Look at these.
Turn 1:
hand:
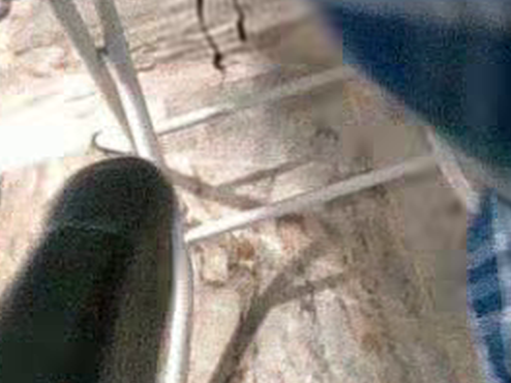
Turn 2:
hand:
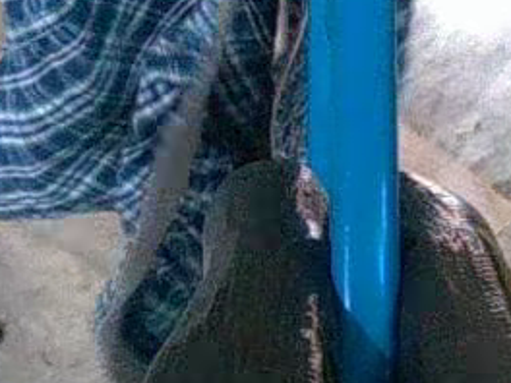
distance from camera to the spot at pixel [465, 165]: 1119 millimeters
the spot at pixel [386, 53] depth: 79 millimeters
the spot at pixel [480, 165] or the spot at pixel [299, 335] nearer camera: the spot at pixel [299, 335]
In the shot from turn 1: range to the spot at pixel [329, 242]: 1037 millimeters
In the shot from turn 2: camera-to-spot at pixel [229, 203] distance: 81 millimeters
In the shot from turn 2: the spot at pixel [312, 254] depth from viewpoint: 73 millimeters
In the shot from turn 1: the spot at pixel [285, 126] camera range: 1207 millimeters
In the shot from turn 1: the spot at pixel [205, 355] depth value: 965 millimeters
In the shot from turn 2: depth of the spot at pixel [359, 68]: 78 millimeters
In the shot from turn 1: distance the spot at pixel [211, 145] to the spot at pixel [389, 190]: 292 millimeters
